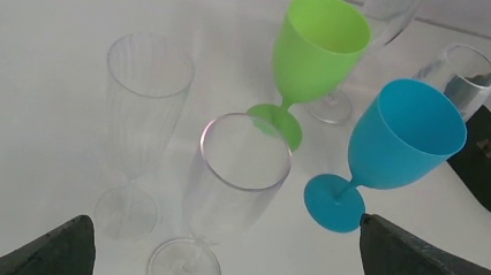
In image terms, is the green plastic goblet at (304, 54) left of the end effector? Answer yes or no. no
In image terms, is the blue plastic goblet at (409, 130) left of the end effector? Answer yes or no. no
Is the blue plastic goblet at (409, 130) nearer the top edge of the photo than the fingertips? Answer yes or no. yes
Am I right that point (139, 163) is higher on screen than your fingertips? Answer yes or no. yes
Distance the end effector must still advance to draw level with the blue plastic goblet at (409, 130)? 21.8 cm
